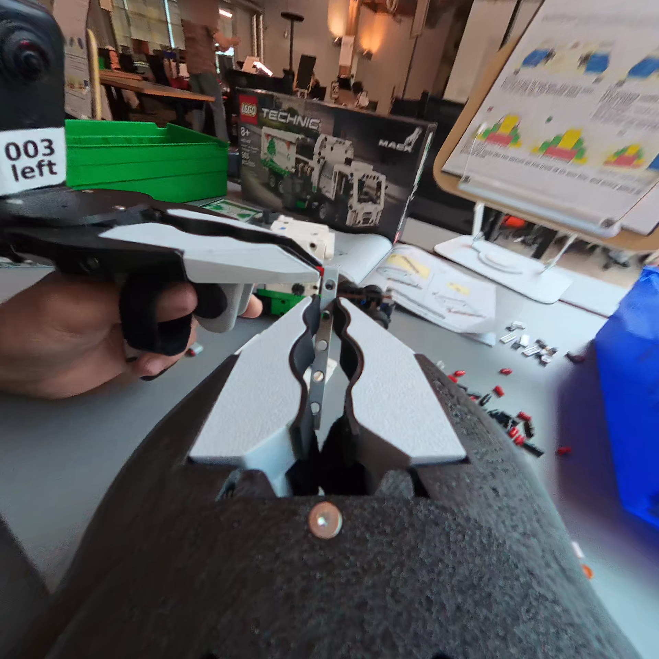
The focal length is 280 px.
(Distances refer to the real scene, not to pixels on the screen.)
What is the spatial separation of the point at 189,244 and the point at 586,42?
59.9cm

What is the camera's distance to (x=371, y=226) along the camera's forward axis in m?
0.52

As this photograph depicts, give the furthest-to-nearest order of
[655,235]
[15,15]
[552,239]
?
[552,239] > [655,235] > [15,15]

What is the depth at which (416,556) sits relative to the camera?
1.77 inches

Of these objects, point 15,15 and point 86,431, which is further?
point 86,431

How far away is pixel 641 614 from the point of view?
162mm

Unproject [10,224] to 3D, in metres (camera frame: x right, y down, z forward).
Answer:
(-0.143, -0.047, 0.124)

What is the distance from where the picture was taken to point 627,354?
0.945ft

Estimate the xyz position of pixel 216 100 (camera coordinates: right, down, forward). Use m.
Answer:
(-1.228, -2.500, 3.012)

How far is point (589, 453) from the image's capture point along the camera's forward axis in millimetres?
242

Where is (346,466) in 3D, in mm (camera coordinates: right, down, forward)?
(11, 92, 186)

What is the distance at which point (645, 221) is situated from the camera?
0.34m

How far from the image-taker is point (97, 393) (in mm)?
218

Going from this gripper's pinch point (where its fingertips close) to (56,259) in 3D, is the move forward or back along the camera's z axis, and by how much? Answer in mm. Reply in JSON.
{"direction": "back", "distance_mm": 32}

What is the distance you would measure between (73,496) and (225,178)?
1.988 feet

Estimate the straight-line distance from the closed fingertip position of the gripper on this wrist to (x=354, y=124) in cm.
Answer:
42.7

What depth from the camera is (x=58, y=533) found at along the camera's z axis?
15.1cm

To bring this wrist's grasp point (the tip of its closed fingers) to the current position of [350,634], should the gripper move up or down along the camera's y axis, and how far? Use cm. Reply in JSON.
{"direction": "down", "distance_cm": 5.7}

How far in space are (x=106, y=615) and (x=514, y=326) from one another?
44.2 centimetres

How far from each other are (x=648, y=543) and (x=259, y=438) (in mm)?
298

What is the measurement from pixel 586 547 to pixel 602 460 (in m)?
0.09

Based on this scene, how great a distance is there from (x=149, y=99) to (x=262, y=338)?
200.78 inches

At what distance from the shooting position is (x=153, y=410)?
0.21 meters

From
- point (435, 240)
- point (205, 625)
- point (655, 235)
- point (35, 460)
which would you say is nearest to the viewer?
point (205, 625)

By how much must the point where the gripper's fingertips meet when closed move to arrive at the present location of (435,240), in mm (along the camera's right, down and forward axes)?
(228, -177, 441)

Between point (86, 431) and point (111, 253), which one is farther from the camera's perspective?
point (86, 431)

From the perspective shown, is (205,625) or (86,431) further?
(86,431)
